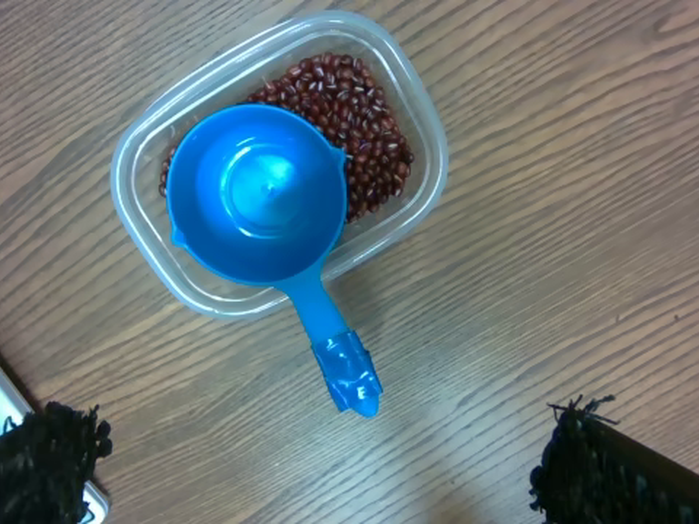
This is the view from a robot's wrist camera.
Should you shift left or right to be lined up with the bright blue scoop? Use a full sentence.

To reach the bright blue scoop, the hand has to go left.

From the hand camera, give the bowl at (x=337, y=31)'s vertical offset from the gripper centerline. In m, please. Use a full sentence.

In gripper coordinates, the vertical delta from the gripper's pointing axis to the bowl at (x=337, y=31) is 0.077 m up.

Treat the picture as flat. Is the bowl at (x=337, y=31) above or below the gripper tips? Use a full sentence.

The bowl at (x=337, y=31) appears above the gripper tips in the picture.

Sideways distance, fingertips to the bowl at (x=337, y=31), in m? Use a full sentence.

The side-to-side move that centers the gripper on the bowl at (x=337, y=31) is 0.005 m to the right.

